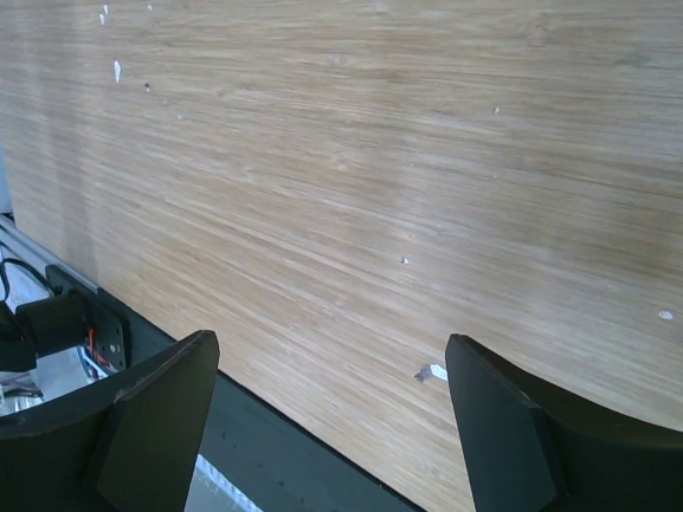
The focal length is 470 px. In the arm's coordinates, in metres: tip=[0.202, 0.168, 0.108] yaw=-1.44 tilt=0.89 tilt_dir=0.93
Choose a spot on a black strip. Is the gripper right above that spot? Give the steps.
Black strip: pixel (313, 473)
Going straight down, the gripper lands at: (467, 277)
Gap right in the picture ≈ -0.104 m
Gap up in the picture ≈ -0.169 m
Picture right, in the arm's axes = (cos(yaw), sin(yaw)) = (cos(-1.44), sin(-1.44)) = (0.130, -0.991)
Picture up, in the arm's axes = (-sin(yaw), cos(yaw)) = (0.991, 0.130)
Move = gap right · picture right + gap up · picture up = -0.104 · (0.130, -0.991) + (-0.169) · (0.991, 0.130) = (-0.181, 0.081) m
New position = tip + move = (0.202, 0.168) + (-0.181, 0.081) = (0.021, 0.249) m
Distance to move = √((-0.181)² + 0.081²) = 0.198 m
Lined up (within 0.02 m)? 0.198 ≥ 0.02, so no
